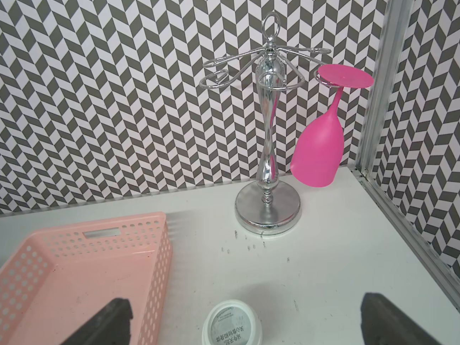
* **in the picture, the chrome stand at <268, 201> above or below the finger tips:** above
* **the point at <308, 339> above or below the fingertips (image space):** below
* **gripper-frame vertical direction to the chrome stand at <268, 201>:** down
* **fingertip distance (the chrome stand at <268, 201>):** 43.2 centimetres
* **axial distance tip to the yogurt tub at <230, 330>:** 12.1 centimetres
